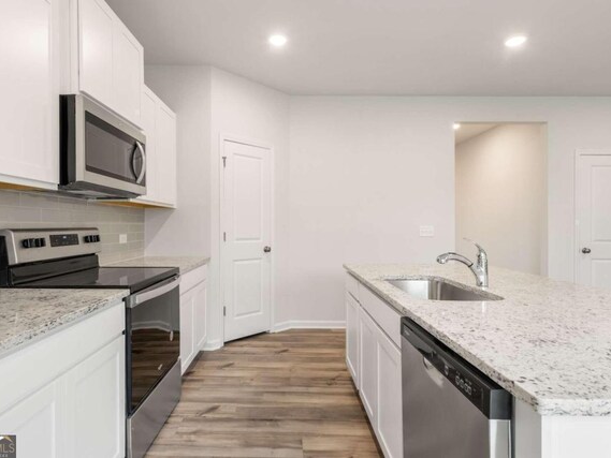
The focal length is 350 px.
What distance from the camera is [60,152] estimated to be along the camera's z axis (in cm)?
149

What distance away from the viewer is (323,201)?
4.07 meters

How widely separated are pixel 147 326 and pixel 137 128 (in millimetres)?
1281

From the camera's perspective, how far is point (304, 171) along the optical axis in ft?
13.3

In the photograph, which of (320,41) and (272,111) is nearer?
(320,41)

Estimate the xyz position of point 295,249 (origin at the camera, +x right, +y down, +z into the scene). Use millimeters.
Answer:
(-116, 235, 4050)

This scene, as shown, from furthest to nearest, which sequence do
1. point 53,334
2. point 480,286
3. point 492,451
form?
point 480,286, point 53,334, point 492,451

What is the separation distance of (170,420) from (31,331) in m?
1.40

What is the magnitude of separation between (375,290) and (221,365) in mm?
1755

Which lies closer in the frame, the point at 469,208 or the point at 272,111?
the point at 272,111

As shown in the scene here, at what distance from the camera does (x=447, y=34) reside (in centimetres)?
284

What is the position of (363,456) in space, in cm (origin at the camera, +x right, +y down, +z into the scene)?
(29, 114, 178)

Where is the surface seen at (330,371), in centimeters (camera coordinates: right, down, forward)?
(19, 112, 277)

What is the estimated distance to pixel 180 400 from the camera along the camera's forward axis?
2.27 metres

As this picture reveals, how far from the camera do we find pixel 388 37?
2.85 meters

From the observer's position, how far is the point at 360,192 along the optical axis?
13.5ft

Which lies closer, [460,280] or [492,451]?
[492,451]

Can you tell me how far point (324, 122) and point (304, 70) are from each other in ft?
2.50

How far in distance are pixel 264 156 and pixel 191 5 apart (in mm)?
1605

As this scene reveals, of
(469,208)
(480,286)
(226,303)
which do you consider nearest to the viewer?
(480,286)

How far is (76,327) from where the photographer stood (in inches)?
45.6

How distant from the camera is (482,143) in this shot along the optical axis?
231 inches

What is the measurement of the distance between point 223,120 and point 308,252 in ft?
5.59
